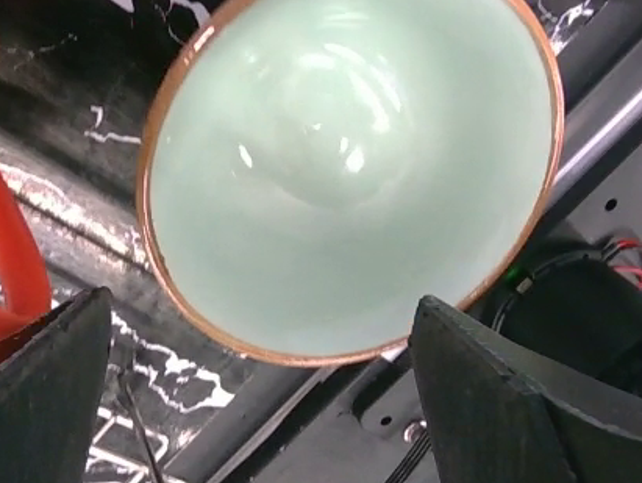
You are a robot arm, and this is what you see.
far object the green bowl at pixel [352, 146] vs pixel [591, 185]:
Pixel [591, 185].
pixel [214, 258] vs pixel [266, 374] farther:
Pixel [266, 374].
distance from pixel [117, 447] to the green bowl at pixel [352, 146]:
172 mm.
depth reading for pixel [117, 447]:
264 mm.
